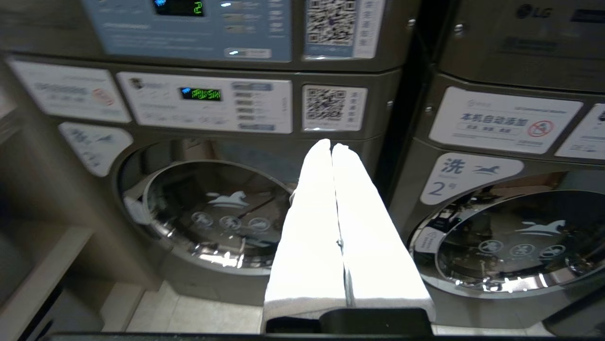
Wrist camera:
Prompt: If you measured the Commercial Dryer label at x=490, y=121 with a tape, what would you get along its longest side, in inches? No need to be exact.
Response: 8 in

Prompt: how far is the bottom washer at x=498, y=217 from the Commercial Dryer label at x=490, y=121 in real life
[inches] No need to be exact.
Response: 12 in

Prompt: Checking: how far is the Commercial Dryer label at x=490, y=121 from my camera right now, in inches? No need to be exact.
Response: 19 in

